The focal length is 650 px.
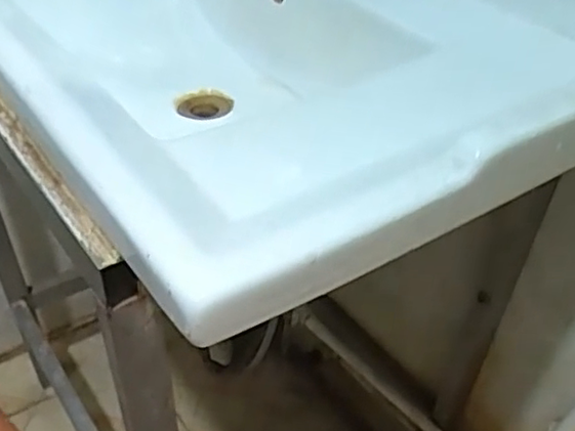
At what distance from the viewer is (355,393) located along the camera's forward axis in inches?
46.31

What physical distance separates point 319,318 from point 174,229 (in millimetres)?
719

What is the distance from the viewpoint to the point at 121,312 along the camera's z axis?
1.331ft

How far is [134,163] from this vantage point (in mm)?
410

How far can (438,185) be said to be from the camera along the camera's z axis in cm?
38.3

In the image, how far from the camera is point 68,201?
42.7cm

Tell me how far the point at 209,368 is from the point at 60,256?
0.377 meters

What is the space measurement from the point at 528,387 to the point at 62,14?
73.3cm

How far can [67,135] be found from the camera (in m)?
0.414

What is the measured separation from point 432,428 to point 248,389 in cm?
43.3

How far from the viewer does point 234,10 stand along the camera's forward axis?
789 millimetres

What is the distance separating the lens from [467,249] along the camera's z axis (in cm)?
75.1

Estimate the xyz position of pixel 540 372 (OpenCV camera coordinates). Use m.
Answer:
(0.305, 0.194, 0.796)

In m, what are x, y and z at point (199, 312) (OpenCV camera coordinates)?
(-0.044, 0.049, 0.316)

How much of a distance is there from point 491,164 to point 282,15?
41.6 centimetres

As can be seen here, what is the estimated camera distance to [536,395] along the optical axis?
0.806 metres

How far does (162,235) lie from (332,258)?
0.304 feet

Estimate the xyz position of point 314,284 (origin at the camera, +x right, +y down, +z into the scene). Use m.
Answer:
(0.013, 0.038, 0.349)
